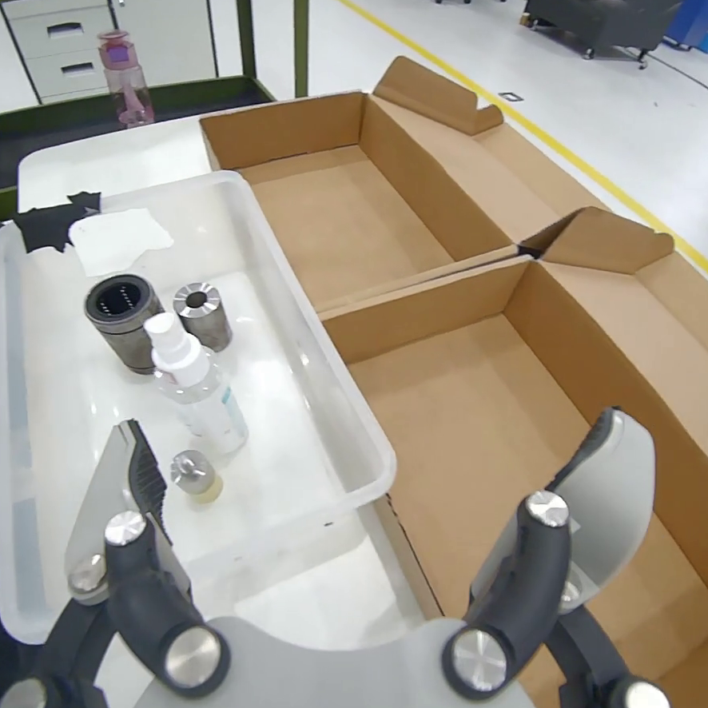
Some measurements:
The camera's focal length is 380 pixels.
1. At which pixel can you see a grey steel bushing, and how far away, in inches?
<204, 313>, 12.1 in
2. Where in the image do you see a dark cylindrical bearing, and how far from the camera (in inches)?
<117, 320>, 11.0 in
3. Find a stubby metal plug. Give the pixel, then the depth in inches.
<194, 473>, 9.8 in
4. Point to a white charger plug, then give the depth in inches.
I can't answer that: there isn't a white charger plug in the photo.
